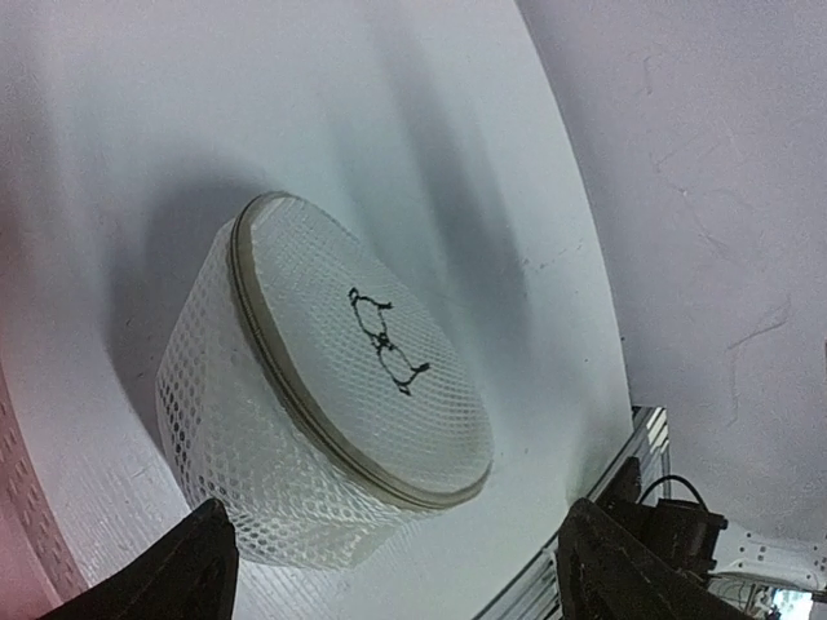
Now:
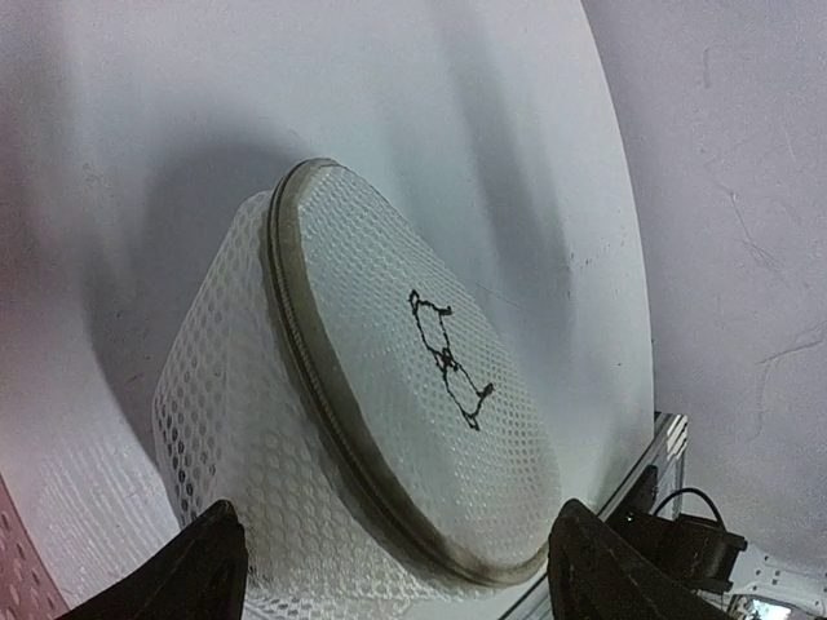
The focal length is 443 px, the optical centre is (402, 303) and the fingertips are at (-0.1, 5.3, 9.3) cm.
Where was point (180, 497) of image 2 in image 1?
[178, 465]
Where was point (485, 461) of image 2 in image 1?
[415, 417]
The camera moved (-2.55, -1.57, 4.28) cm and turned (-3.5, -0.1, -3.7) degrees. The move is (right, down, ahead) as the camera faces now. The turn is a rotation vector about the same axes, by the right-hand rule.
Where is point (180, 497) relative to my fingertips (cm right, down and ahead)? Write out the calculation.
Match in image 1: (178, 465)
Lens distortion: too large to triangulate
Depth by eye ≈ 11.0 cm
Right of the camera ≈ -6.5 cm
Down from the camera ≈ 5.7 cm
From the fingertips = (right, down, depth) - fingertips = (-6.5, 5.7, 11.0) - (-0.1, 5.3, 9.3) = (-6.4, 0.4, 1.7) cm
Between the fingers? no
